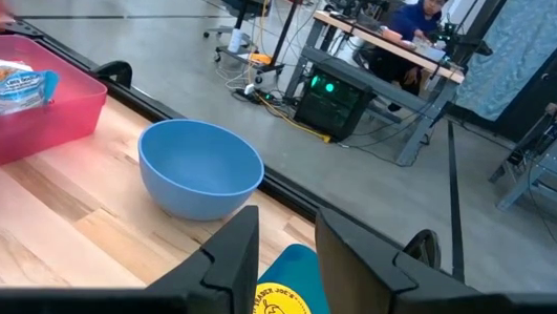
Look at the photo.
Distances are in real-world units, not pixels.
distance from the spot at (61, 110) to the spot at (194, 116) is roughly 2.12 m
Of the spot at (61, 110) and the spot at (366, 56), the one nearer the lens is the spot at (61, 110).
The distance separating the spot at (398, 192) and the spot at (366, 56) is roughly 1.30 m.
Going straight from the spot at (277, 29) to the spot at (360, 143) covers 1.52 m.
